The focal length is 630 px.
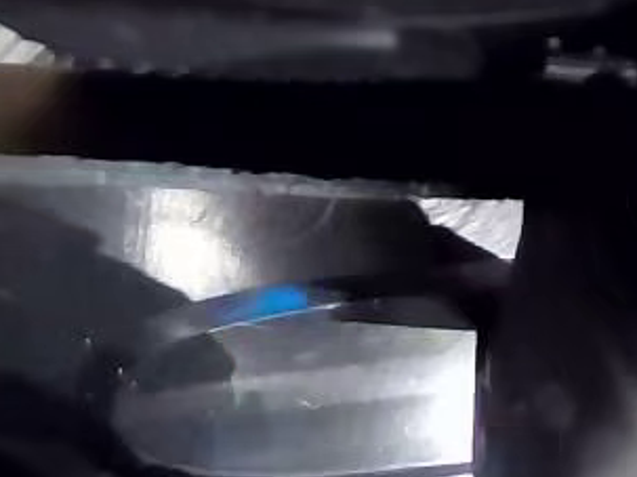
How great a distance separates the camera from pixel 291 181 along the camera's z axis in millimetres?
68

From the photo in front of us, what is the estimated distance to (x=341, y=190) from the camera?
0.070 m

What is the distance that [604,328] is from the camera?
0.193 ft

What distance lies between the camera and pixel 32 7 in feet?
0.188

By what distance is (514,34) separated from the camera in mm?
53

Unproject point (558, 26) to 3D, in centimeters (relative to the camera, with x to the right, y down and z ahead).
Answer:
(2.0, -1.8, 5.2)

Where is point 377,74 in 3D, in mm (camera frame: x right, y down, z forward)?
(6, -15, 59)

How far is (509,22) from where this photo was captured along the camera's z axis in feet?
0.168

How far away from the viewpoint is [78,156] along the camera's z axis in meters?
0.064

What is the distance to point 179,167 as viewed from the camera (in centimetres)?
6.5
